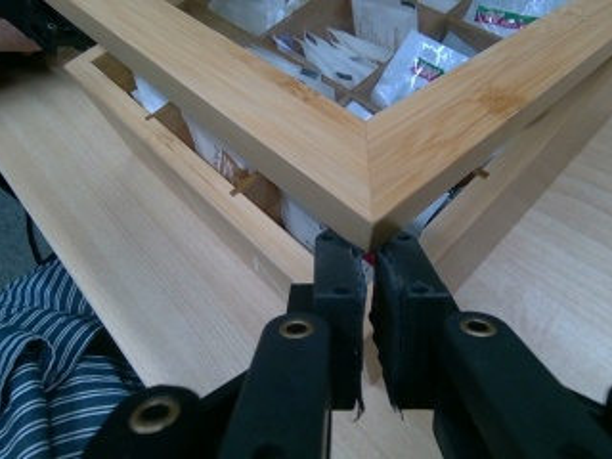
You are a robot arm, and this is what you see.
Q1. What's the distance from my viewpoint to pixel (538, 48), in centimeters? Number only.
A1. 12.8

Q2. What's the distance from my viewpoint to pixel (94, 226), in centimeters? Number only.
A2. 27.0

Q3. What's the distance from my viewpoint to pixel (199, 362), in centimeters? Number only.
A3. 21.3

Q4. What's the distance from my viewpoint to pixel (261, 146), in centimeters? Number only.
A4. 9.9

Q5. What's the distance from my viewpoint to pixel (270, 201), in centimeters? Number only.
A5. 18.3

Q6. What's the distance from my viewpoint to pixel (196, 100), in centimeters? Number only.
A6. 12.4

